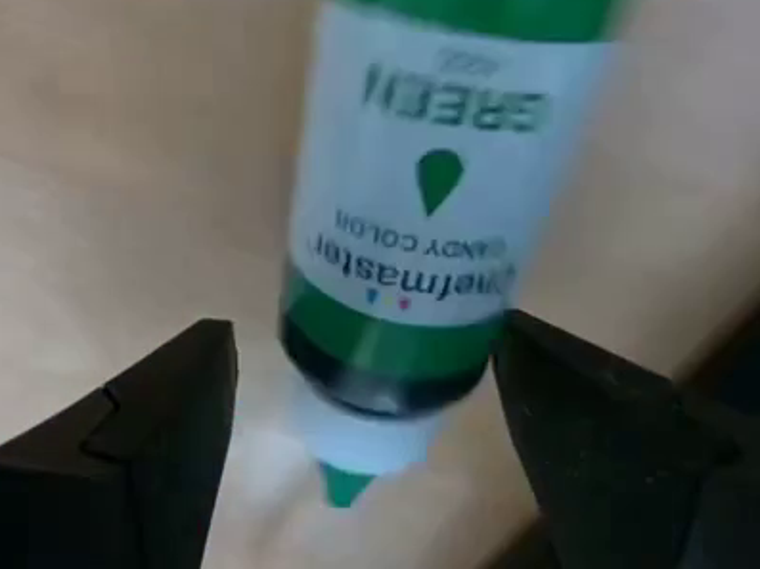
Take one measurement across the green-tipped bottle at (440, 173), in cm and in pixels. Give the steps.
True span ≈ 3.4 cm
Edge pixels: (305, 131), (547, 206)
Span in pixels = √((547 - 305)² + (206 - 131)²) = 253 px
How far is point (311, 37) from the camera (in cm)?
9.3
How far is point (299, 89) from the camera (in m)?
0.098
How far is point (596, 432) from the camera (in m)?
0.074
